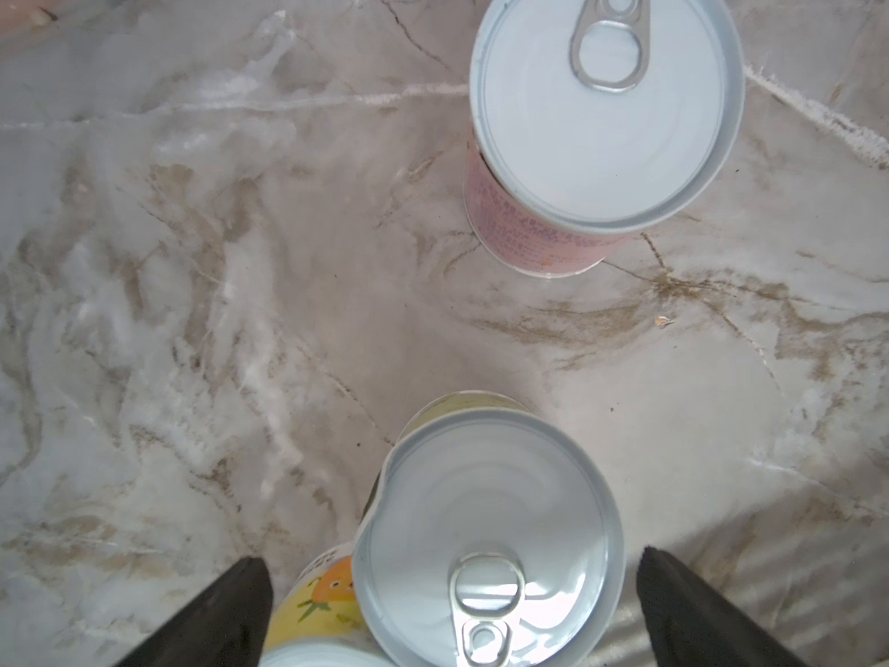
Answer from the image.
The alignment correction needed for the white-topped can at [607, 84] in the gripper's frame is 4 cm to the right and 10 cm up.
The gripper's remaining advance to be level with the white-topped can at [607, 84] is 6 cm.
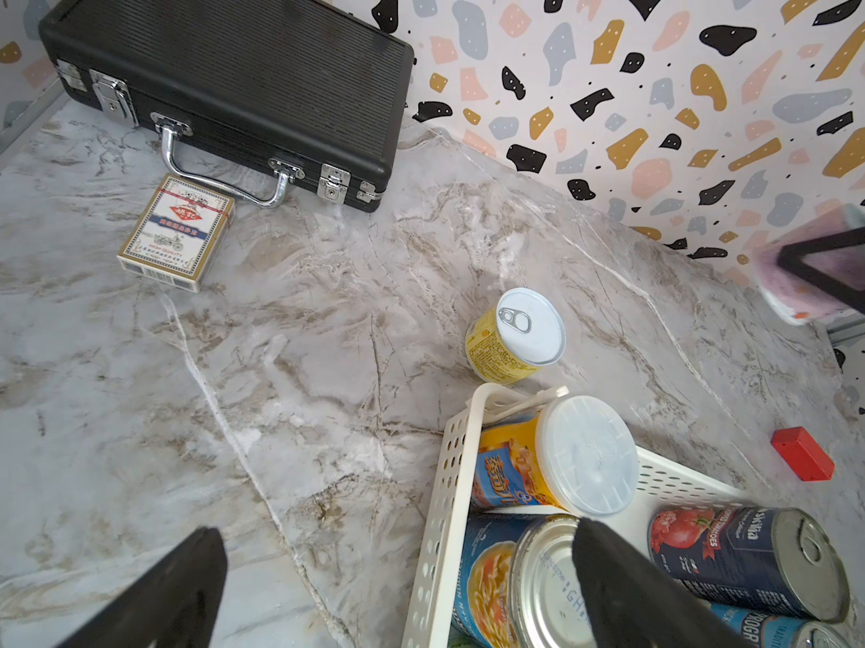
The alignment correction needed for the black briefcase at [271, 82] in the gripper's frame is 12 cm to the left and 13 cm up.
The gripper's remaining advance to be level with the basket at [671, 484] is 17 cm.
